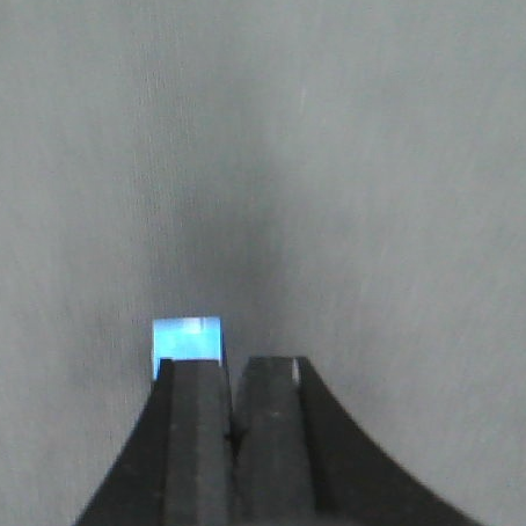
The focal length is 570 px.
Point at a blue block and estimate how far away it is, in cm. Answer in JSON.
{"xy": [180, 338], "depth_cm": 25.6}
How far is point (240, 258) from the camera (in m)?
0.307
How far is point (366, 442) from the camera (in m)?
0.092
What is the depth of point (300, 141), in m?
0.322
